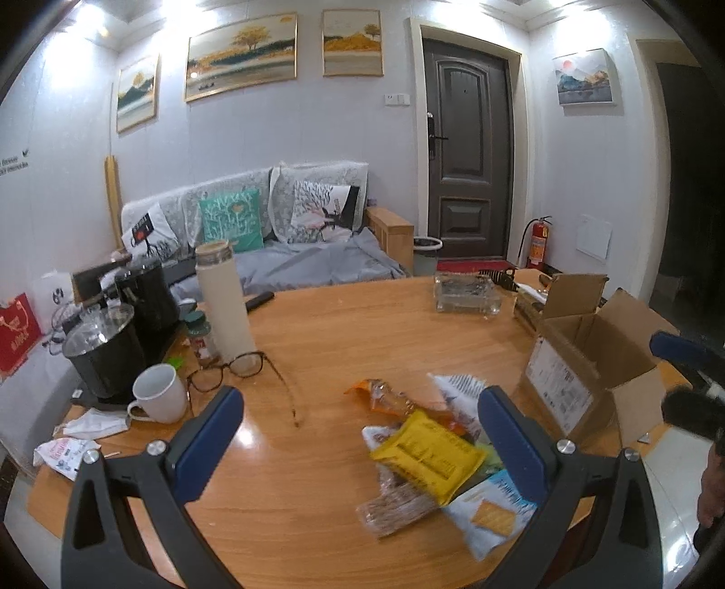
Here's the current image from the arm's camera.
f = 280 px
Operator: Is the white bag at <458, 392> set back farther from the camera than point <465, 225>?
Robot: No
Operator: Range to the yellow packet at <426, 456> in cm? Roughly is fine.
Robot: Approx. 25 cm
Operator: I need to know which of the tall cream flask at <224, 299> and the round wooden table at <345, 331> is farther from the camera.
Robot: The round wooden table
